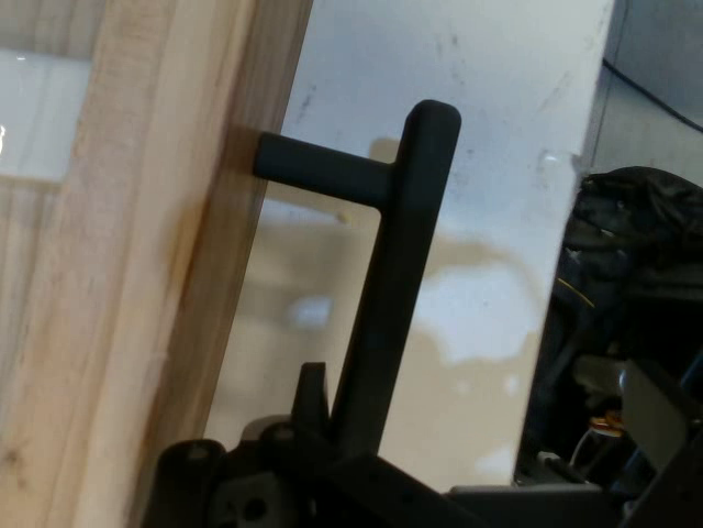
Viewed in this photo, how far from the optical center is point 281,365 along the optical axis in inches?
10.12

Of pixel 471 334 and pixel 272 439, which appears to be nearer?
pixel 272 439

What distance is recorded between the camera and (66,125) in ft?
0.805

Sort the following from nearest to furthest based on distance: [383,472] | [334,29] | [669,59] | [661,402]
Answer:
[383,472], [661,402], [334,29], [669,59]

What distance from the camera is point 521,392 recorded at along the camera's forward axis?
0.262 m

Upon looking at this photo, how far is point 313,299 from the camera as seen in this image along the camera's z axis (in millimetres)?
257

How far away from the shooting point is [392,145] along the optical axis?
0.258 m

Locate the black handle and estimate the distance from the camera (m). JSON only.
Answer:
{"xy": [400, 241], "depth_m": 0.177}

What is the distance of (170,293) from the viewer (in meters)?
0.122

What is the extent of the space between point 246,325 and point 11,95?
11.9 centimetres

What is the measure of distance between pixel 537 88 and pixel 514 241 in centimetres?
6.0

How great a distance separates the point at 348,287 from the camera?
0.847 feet

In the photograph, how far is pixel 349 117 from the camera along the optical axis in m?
0.257

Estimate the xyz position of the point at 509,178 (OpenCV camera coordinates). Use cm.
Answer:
(6.1, -3.3, 26.0)

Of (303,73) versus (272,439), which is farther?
(303,73)

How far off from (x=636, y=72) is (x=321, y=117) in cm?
91.3

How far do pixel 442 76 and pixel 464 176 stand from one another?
4.0 cm

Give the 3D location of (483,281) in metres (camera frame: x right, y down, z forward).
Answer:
(0.052, 0.007, 0.260)
